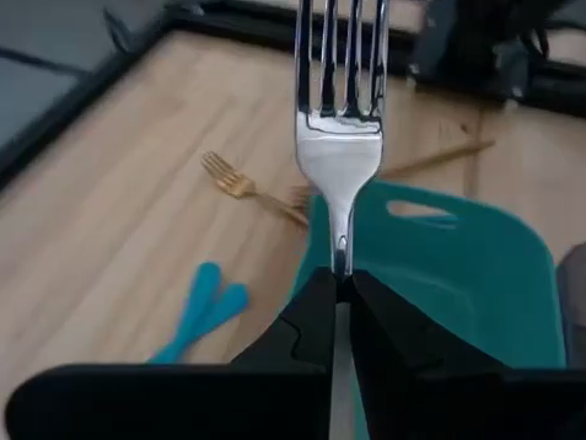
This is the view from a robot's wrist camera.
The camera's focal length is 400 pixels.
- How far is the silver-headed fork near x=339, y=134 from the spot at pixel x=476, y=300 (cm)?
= 21.0
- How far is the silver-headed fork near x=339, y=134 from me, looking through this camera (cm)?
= 11.2
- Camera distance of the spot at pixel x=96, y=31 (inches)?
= 86.4
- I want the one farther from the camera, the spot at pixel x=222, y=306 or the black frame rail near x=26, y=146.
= black frame rail near x=26, y=146
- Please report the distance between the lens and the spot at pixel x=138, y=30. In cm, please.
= 50.2
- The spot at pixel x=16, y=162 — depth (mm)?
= 380
